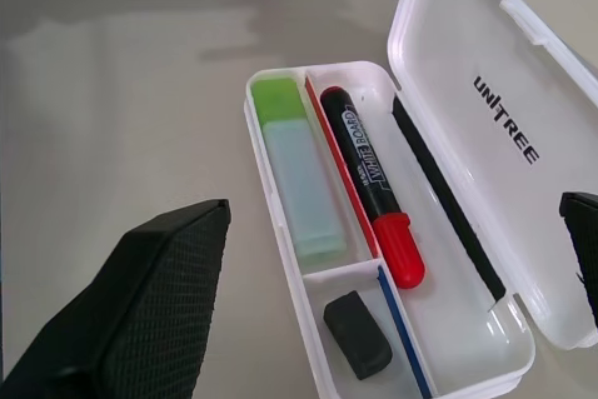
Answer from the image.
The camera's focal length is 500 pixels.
Q1. how wide the small black block at (357,334) is (m)?
A1. 0.018 meters

Q2. Along the viewing direction, how far away is the green-capped marker at (297,166) (m)?
A2. 0.271 meters

Q3. Quick one: depth of the red marker at (370,183) (m)?
A3. 0.255 meters

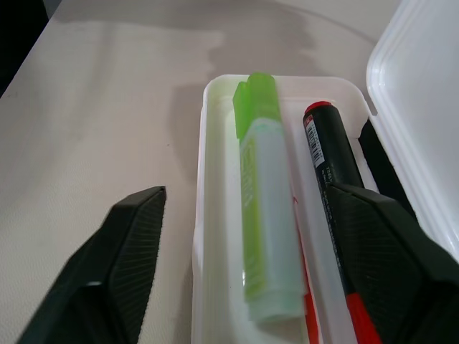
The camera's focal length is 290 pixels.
Q4. how wide the green marker at (265,208) is (m)?
A4. 0.023 meters

Q5. Along the viewing direction, how far away is the green marker at (265,208) (m)?
A5. 0.123 meters

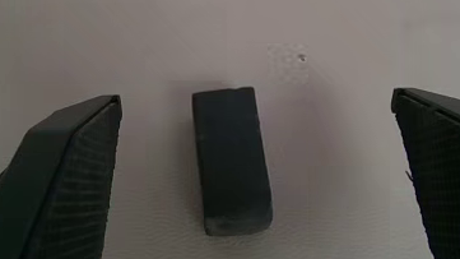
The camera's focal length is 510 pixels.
Q6. Along the viewing direction, how far away is the small black block at (232,160) (m)?
A6. 0.117 meters

